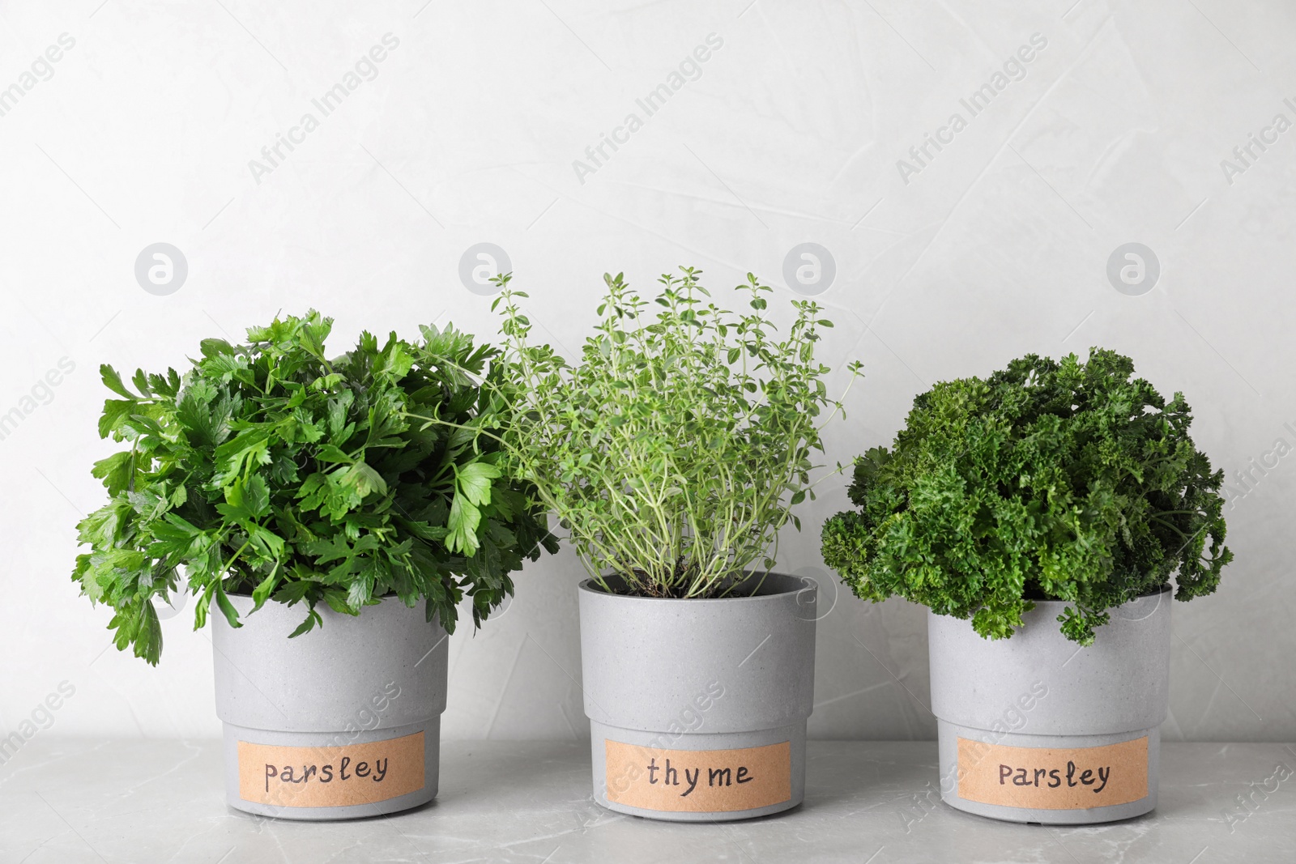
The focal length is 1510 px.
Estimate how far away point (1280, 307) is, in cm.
99.7
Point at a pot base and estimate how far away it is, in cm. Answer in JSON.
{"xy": [1038, 783], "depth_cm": 81.9}
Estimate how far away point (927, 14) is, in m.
1.001
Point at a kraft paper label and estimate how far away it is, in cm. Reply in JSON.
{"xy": [1053, 775], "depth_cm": 81.7}
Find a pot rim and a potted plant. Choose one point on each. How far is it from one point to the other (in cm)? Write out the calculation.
Pot rim: at (732, 598), depth ≈ 82.3 cm
Potted plant: at (682, 537), depth ≈ 85.1 cm
Offset across the image ≈ 4.2 cm
Depth offset = 85.1 - 82.3 = 2.8 cm
Straight-line distance = √(offset across the image² + depth offset²) = √(4.2² + 2.8²) = 5.0 cm
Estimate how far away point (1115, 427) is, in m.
0.821
